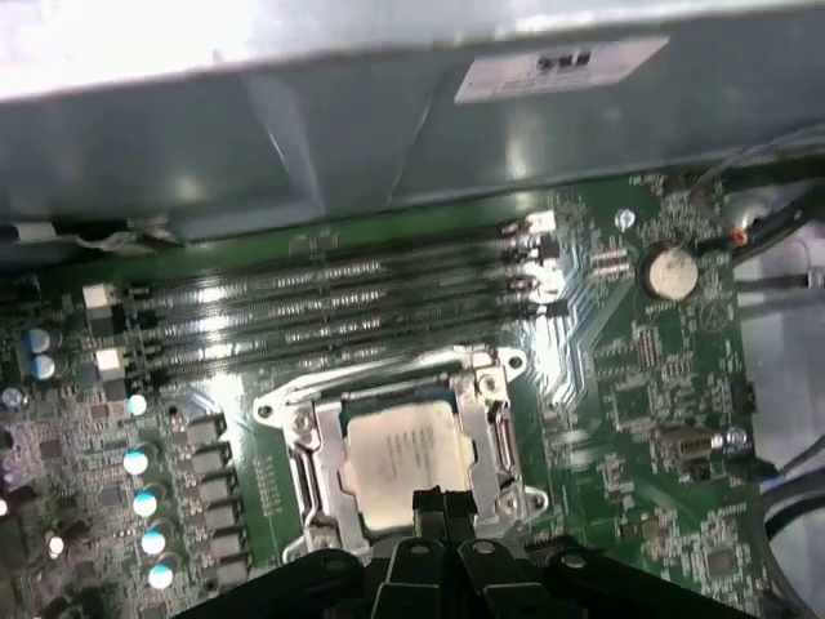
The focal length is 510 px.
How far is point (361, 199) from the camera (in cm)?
16.0
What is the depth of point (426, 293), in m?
0.191
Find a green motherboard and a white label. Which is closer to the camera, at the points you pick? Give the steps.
Green motherboard: at (142, 361), depth ≈ 17.0 cm
White label: at (580, 67), depth ≈ 8.1 cm
Depths: 8.1 < 17.0
Answer: white label
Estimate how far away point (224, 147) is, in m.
0.099
